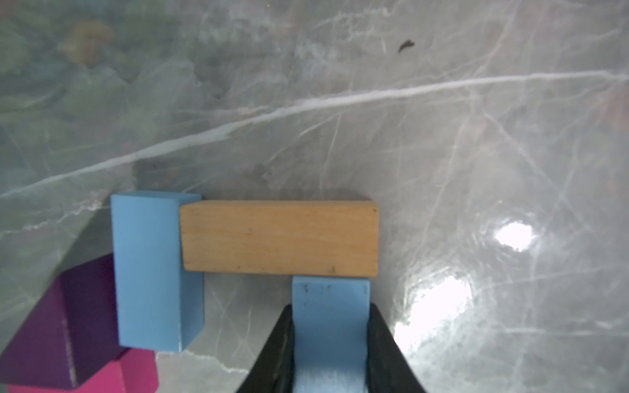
Calculate the distance from the spot at pixel (524, 17) to the light blue block at pixel (330, 292).

108 millimeters

What's the distance from my viewpoint to the light blue block at pixel (330, 292)?

75 millimeters

The spot at pixel (524, 17): more than 200 millimeters from the lens or not?

no

Depth of the spot at pixel (510, 123) from the viewer?

78 millimeters

